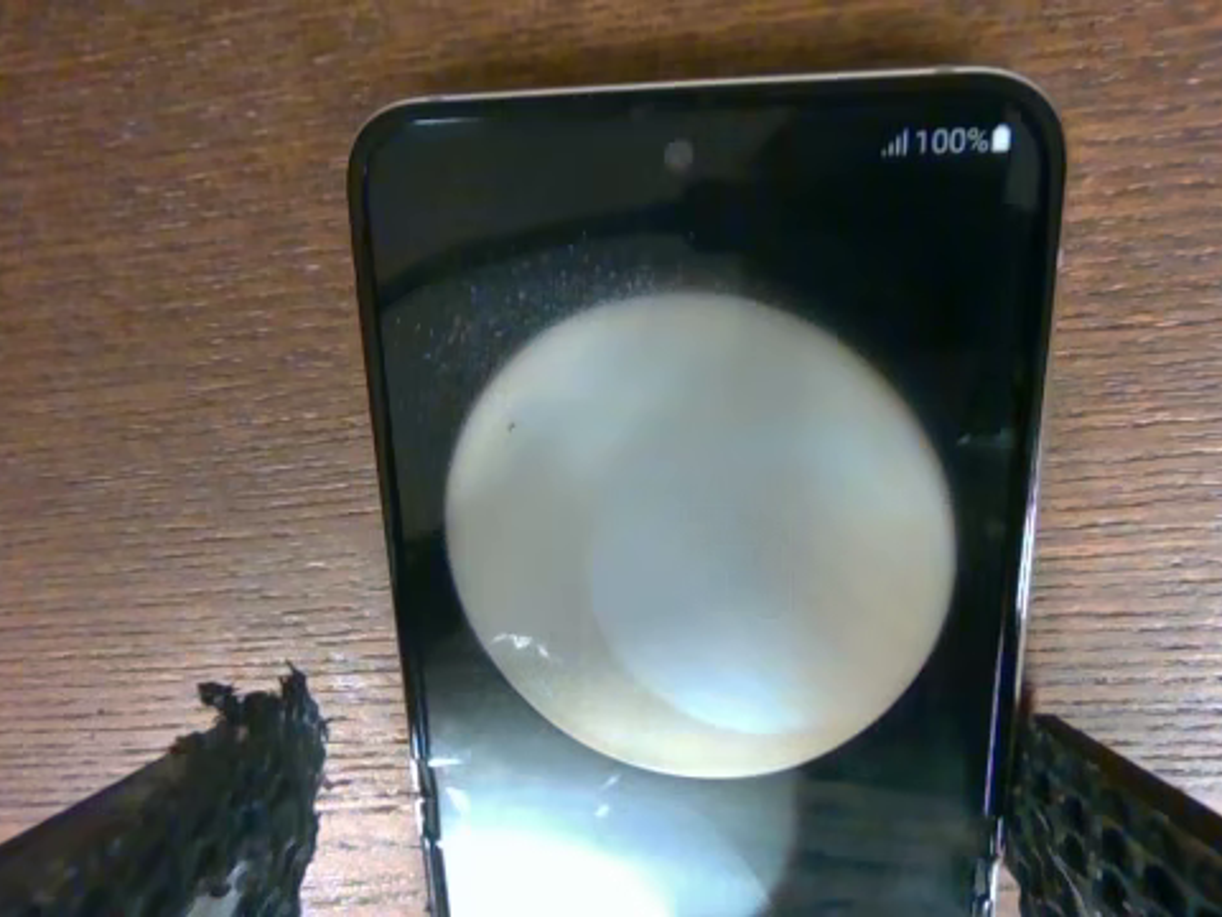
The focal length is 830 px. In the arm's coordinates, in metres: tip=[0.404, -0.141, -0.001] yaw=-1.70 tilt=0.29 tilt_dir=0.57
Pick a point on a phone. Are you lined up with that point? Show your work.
Phone: at (706, 278)
Where the gripper would land: (670, 744)
Offset right in the picture ~ 0.003 m
Offset up in the picture ~ 0.054 m
Picture right, in the arm's axes = (cos(yaw), sin(yaw)) = (cos(-1.70), sin(-1.70)) = (-0.129, -0.992)
Picture up, in the arm's axes = (-sin(yaw), cos(yaw)) = (0.992, -0.129)
Move = offset right * picture right + offset up * picture up = 0.003 * (-0.129, -0.992) + 0.054 * (0.992, -0.129) = (0.053, -0.010) m
New position = tip + move = (0.404, -0.141) + (0.053, -0.010) = (0.457, -0.151) m
Length of the move = sqrt(0.053**2 + (-0.010)**2) = 0.054 m
Lined up (within 0.02 m)? 0.054 >= 0.02, so no
